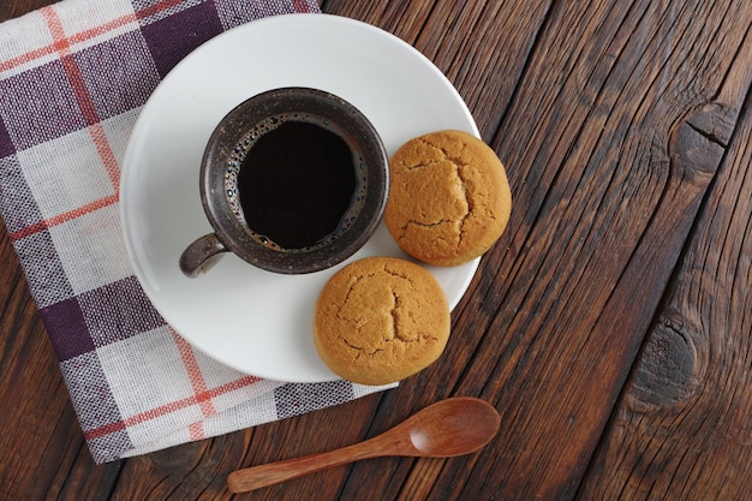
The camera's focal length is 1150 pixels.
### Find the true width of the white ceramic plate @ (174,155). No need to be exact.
0.16 metres

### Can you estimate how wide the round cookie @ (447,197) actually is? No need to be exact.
0.06 metres

